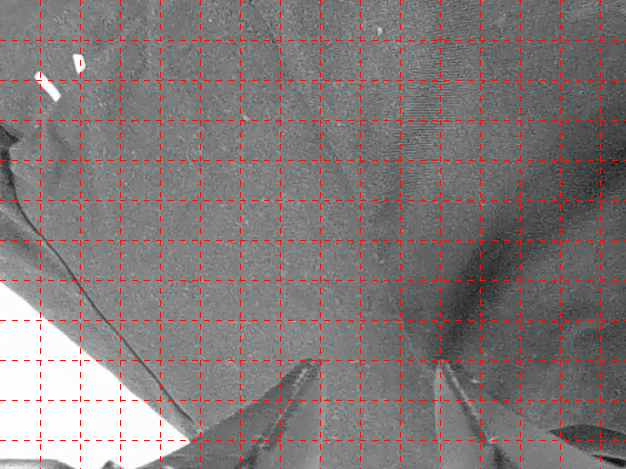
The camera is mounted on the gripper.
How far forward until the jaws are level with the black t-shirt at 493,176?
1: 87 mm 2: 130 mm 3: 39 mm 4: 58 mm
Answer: 3: 39 mm
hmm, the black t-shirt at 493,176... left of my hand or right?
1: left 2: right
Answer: 2: right
